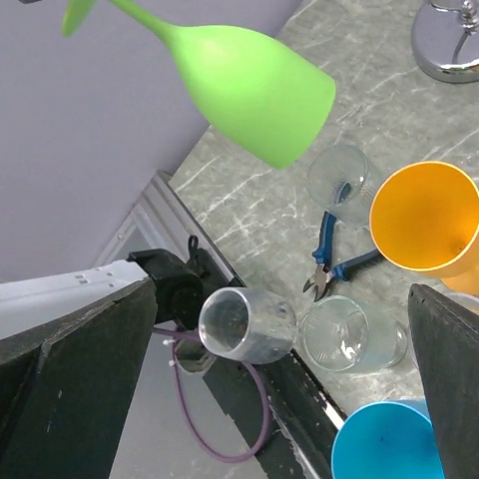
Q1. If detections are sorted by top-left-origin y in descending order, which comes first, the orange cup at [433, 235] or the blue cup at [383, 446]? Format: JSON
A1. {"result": "the blue cup"}

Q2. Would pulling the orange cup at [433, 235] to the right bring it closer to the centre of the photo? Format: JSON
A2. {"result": "no"}

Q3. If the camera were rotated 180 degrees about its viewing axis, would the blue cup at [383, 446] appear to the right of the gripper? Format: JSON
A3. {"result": "no"}

